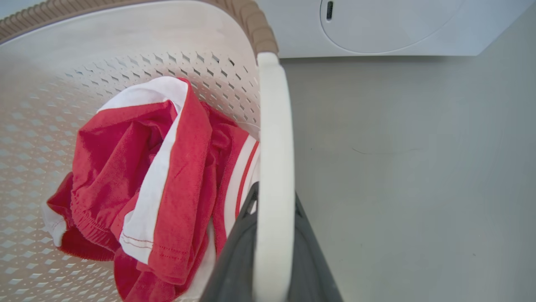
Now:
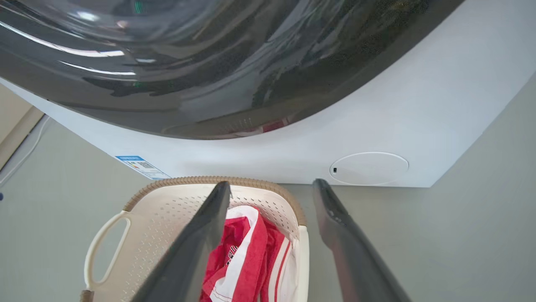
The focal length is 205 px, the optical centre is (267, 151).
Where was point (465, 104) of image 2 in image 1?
out of view
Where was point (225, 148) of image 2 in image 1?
out of view
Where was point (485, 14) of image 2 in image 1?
out of view
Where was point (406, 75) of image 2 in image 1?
out of view
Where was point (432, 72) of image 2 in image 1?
out of view
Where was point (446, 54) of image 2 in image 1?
out of view
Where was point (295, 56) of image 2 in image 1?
out of view
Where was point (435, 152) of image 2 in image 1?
out of view
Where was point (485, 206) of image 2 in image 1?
out of view
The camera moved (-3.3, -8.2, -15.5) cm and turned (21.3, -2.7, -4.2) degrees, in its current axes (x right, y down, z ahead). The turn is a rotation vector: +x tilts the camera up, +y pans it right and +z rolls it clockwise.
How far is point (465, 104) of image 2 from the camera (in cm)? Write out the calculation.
In image 1: out of view, so can't triangulate
Depth by eye ≈ 16.8 cm
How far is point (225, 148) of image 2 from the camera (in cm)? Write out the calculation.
In image 1: out of view, so can't triangulate
Depth by eye ≈ 33.4 cm
